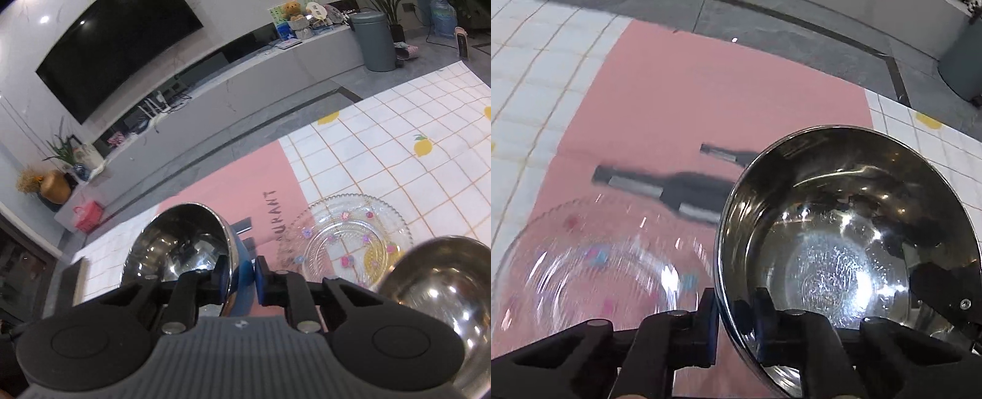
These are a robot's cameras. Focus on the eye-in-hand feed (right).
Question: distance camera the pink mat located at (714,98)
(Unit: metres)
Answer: roughly 0.347m

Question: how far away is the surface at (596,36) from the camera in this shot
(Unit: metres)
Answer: roughly 0.349m

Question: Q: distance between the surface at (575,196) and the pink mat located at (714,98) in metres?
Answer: roughly 0.164m

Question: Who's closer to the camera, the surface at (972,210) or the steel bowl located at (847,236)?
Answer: the steel bowl located at (847,236)

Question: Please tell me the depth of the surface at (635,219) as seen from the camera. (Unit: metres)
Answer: roughly 0.259m

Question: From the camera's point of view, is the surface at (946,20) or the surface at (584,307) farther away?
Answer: the surface at (946,20)

